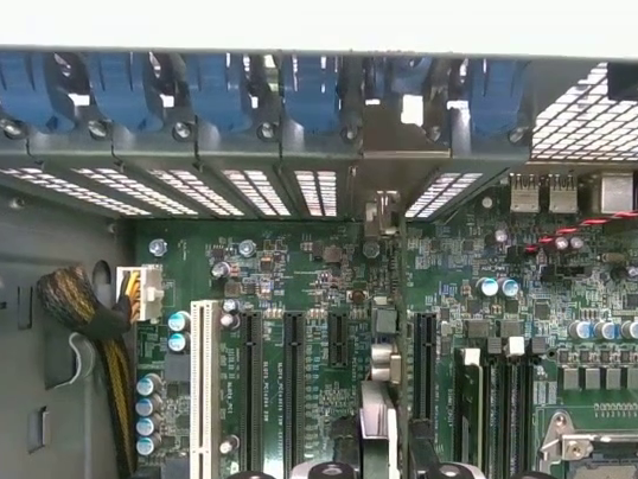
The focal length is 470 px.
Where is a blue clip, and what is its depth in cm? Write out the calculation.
Position in the image: (122, 76)
Edges: (95, 97), (156, 86)
Apparent size = sqrt((156 - 95)^2 + (97 - 86)^2) = 62 px
Actual size: about 1.3 cm
Distance = focal length * actual size / apparent size = 470 * 1.3 / 62 = 9.9 cm
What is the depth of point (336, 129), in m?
0.113
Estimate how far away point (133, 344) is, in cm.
21.7
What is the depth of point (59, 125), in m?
0.107
